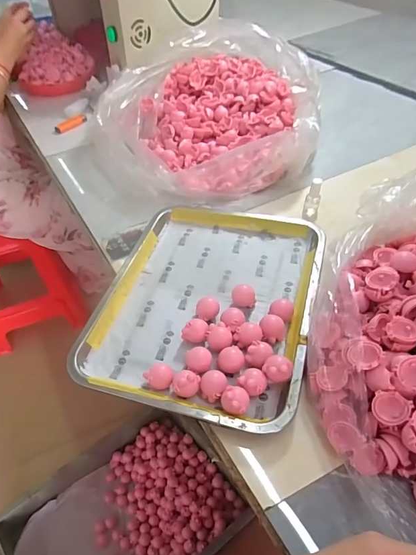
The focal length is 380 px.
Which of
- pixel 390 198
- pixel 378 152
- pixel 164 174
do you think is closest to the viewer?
pixel 390 198

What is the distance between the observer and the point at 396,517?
312mm

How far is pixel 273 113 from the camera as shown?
2.560 ft

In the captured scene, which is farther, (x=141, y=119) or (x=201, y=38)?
(x=201, y=38)

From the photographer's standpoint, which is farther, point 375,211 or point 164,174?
point 164,174

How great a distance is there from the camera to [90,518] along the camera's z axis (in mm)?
916

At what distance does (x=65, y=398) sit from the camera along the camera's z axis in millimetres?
1305

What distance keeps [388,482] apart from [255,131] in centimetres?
64.1

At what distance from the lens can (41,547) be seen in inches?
33.27

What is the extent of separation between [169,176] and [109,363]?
361 mm

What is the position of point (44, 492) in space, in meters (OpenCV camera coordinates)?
(-0.440, 0.579, 0.890)

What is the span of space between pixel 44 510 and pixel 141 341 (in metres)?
0.801

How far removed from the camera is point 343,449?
1.136 feet

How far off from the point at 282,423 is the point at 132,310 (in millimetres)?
237

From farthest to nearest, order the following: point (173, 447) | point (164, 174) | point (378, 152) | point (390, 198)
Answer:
point (173, 447)
point (378, 152)
point (164, 174)
point (390, 198)

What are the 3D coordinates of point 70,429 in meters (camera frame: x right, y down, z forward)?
(-0.499, 0.553, 1.242)

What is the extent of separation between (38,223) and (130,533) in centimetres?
92.6

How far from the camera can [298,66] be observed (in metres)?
0.894

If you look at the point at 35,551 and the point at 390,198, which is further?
the point at 35,551

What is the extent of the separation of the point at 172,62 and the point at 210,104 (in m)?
0.149

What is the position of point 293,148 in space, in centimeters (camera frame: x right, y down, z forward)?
(12.9, -19.5, 65.1)

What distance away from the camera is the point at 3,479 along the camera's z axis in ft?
3.227

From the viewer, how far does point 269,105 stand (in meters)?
0.795
